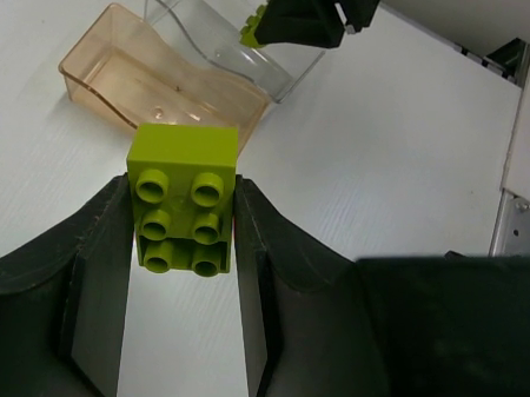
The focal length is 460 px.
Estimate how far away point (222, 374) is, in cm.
37.4
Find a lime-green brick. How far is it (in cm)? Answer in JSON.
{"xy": [180, 165], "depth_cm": 13.3}
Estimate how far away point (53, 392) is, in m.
0.072
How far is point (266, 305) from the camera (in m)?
0.071
